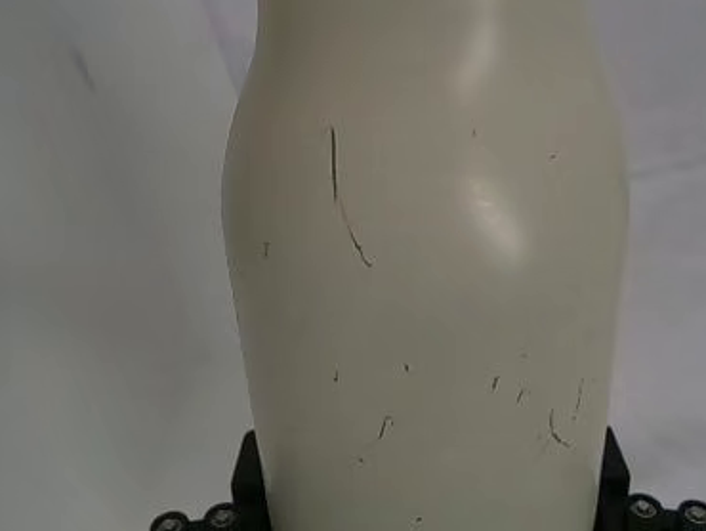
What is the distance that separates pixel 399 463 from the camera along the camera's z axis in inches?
4.95

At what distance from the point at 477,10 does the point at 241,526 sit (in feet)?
0.359

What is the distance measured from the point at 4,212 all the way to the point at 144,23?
0.580 feet

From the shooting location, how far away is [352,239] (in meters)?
0.107

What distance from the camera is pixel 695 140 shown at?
1.522ft

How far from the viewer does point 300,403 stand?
127mm

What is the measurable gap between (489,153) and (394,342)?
3.2cm

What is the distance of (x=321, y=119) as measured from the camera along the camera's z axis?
4.06 inches

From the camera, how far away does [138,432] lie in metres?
0.282

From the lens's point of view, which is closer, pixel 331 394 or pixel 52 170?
pixel 331 394

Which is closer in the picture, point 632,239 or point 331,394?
point 331,394

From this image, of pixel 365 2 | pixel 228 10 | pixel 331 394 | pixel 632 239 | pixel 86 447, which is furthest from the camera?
pixel 228 10

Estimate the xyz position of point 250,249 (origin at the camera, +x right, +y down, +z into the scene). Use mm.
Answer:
(-16, -3, 117)

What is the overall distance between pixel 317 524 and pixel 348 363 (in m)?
0.040

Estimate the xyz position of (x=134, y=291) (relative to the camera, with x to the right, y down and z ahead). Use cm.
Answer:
(-8.7, 1.0, 30.9)

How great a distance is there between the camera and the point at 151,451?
28.6cm

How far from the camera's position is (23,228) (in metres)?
0.259

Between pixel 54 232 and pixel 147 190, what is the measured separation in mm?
74

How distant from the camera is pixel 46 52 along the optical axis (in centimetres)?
30.2

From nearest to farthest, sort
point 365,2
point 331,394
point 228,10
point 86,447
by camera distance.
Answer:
point 365,2 → point 331,394 → point 86,447 → point 228,10

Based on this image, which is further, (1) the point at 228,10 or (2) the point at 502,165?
(1) the point at 228,10

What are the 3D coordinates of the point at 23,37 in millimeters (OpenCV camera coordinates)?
(-127, -89, 292)

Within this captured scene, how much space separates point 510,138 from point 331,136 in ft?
0.082
